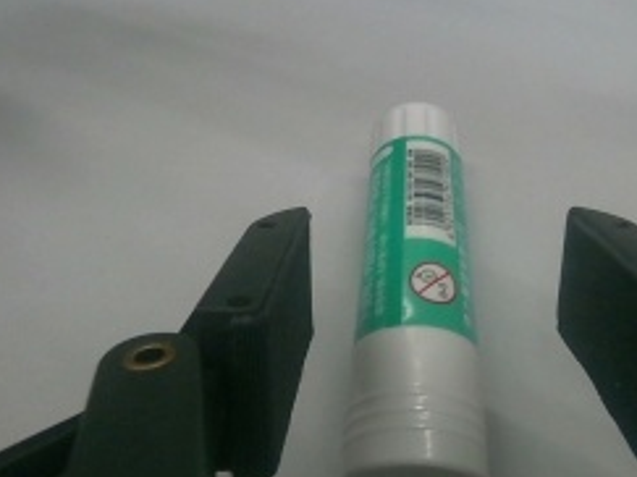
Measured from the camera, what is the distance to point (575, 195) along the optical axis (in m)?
0.158

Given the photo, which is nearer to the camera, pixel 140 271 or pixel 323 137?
pixel 140 271

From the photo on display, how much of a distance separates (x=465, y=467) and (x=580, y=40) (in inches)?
7.26

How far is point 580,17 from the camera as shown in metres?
0.224

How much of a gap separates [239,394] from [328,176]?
109 mm

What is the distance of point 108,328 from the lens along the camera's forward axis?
14.4 centimetres

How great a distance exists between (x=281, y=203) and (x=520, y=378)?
0.081 metres

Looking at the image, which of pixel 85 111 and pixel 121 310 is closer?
pixel 121 310

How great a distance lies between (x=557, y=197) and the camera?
15.8 centimetres

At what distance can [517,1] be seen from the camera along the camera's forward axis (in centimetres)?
23.6

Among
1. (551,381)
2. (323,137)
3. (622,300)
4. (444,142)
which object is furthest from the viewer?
(323,137)

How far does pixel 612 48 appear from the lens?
0.677ft

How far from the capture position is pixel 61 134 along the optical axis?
0.645ft

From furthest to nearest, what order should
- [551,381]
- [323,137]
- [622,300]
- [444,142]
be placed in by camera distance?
[323,137]
[444,142]
[551,381]
[622,300]

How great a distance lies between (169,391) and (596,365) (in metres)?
0.062

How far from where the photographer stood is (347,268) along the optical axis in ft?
0.489

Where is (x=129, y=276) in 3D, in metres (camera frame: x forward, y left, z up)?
(0.154, 0.049, -0.010)

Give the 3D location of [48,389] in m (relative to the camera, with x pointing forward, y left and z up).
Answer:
(0.135, 0.060, -0.034)

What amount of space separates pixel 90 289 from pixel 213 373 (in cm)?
9.5

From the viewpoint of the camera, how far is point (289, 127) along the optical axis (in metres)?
0.190

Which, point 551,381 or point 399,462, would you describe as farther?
point 551,381

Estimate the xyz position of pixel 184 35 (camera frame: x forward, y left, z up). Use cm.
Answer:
(23.5, 5.4, 8.3)

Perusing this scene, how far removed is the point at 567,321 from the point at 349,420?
0.042m
